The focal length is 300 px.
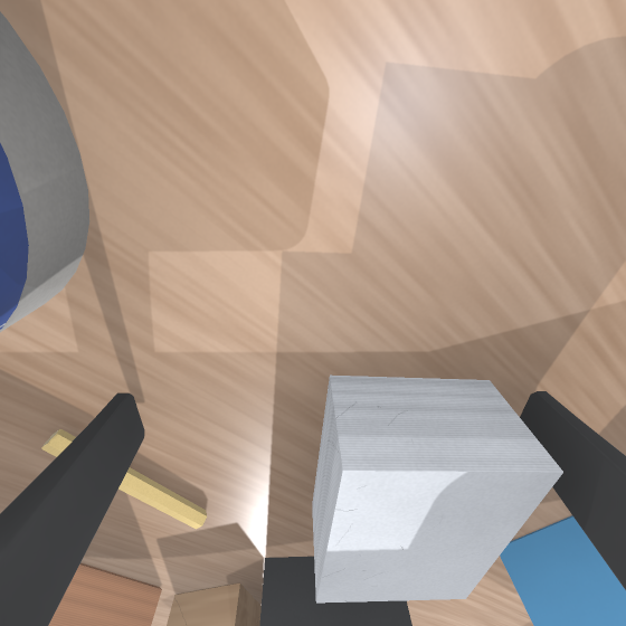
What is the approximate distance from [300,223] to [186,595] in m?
0.170

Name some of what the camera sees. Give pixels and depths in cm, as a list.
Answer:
- block (419,486): 5.9 cm

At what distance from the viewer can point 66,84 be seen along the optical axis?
47 mm

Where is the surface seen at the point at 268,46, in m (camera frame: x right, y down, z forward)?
(-0.007, -0.040, 0.046)

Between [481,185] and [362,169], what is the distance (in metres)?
0.023

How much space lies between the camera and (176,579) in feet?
0.425

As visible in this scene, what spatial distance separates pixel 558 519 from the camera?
0.390ft

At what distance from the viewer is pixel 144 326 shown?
0.069 m

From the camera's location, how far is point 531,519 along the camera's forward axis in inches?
4.64

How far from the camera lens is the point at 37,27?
0.044 meters

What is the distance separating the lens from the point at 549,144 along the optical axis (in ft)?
0.178

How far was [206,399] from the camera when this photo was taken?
8.0 cm

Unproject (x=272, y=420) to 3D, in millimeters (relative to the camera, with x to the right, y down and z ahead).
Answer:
(-11, 30, 85)
